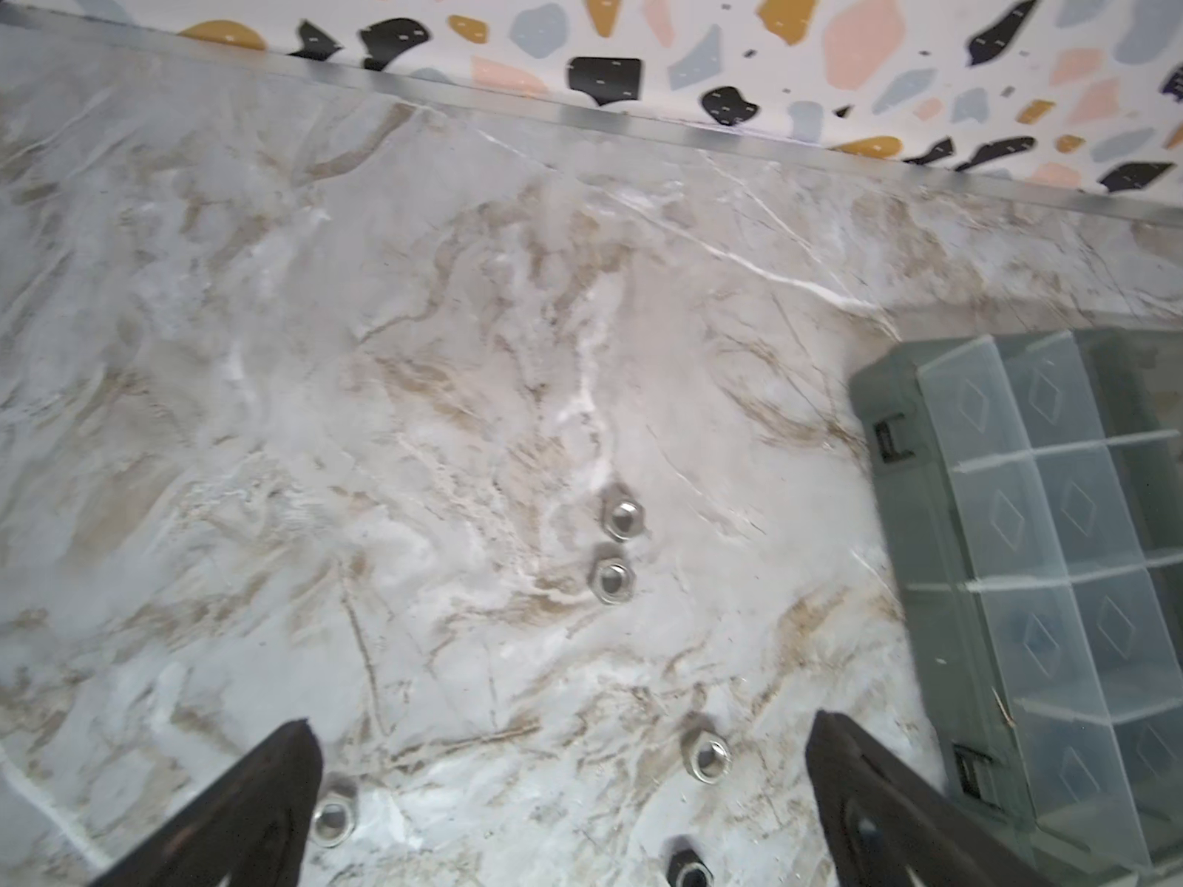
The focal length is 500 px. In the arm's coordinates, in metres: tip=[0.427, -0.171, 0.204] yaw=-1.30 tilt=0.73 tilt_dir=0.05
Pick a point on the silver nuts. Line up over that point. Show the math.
Silver nuts: at (624, 518)
Where the gripper would land: (496, 653)
Gap right in the image ≈ 0.074 m
Gap up in the image ≈ 0.070 m
Image right, in the arm's axes = (cos(yaw), sin(yaw)) = (cos(-1.30), sin(-1.30)) = (0.267, -0.964)
Image up, in the arm's axes = (-sin(yaw), cos(yaw)) = (0.964, 0.267)
Move = gap right × image right + gap up × image up = 0.074 × (0.267, -0.964) + 0.070 × (0.964, 0.267) = (0.087, -0.053) m
Goal = tip + move = (0.427, -0.171) + (0.087, -0.053) = (0.514, -0.224) m
Distance to move = √(0.087² + (-0.053)²) = 0.102 m
Lined up before moving (within 0.02 m)? 0.102 ≥ 0.02, so no
